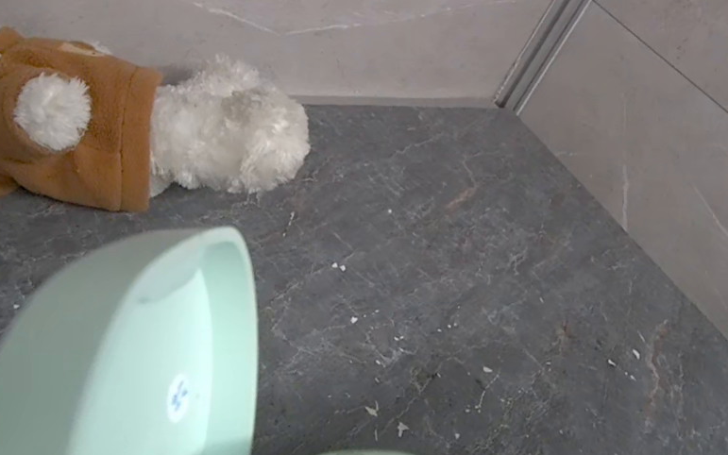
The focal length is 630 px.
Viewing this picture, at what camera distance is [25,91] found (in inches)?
13.92

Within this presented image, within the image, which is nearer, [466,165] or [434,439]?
[434,439]

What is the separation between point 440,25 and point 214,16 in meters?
0.309

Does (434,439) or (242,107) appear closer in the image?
(242,107)

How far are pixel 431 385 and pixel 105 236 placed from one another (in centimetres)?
26.4

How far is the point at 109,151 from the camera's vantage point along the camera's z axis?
41.4cm

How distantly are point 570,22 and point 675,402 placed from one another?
527 mm

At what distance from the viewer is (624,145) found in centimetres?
88.3

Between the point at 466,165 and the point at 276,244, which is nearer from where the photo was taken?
the point at 276,244

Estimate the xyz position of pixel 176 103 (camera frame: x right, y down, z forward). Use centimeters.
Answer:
(-12.4, -7.9, 42.9)

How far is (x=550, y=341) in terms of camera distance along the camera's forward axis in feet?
1.979

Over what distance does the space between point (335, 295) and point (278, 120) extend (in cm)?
15.8

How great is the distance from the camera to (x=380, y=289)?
21.67 inches

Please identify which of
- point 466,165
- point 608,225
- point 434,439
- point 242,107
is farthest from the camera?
point 608,225

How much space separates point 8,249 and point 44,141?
9.6cm

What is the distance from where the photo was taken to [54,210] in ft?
1.506

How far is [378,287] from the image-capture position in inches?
21.60

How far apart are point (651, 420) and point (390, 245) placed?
0.943 feet

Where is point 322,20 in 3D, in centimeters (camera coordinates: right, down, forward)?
(-4.3, -21.3, 68.4)

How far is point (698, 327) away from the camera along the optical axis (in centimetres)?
74.0

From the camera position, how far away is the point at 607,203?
91.2 centimetres

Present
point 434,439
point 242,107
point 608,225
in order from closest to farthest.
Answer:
point 242,107 < point 434,439 < point 608,225

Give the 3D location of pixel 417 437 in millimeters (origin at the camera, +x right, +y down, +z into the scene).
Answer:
(40, 139, 459)
